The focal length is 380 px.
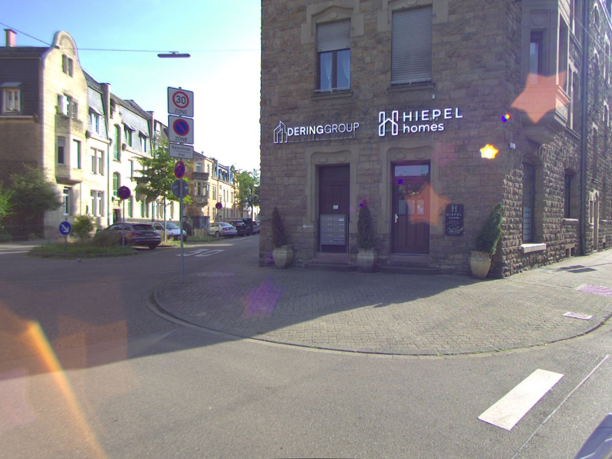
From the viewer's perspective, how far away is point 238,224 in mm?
38224

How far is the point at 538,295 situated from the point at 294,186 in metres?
6.94

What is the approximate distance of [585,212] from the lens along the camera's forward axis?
16.3 metres

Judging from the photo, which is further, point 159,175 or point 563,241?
point 159,175

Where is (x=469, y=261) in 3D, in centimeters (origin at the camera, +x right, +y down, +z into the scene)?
(430, 80, 987)

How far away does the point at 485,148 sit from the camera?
381 inches

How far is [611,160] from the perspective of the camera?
2043 centimetres

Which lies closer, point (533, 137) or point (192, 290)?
point (192, 290)

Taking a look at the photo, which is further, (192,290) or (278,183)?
(278,183)

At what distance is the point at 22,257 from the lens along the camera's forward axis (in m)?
15.7

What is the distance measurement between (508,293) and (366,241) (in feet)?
12.4

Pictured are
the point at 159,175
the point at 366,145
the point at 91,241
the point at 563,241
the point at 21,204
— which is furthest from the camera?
the point at 21,204

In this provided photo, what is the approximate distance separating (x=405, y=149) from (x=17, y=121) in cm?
2982

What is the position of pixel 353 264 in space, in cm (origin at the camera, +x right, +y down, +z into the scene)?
(137, 96, 1092)

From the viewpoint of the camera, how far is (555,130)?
11.3 meters

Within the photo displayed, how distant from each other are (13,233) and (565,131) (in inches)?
1303

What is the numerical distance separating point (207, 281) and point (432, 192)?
6.31 m

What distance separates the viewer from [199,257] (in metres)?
16.6

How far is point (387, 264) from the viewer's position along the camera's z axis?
34.9ft

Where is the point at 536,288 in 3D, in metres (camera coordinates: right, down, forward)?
(5.09, 1.25, 8.26)

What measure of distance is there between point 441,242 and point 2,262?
1509 cm

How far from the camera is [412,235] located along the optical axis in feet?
36.2

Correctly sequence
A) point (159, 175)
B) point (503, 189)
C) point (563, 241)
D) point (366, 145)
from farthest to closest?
1. point (159, 175)
2. point (563, 241)
3. point (366, 145)
4. point (503, 189)
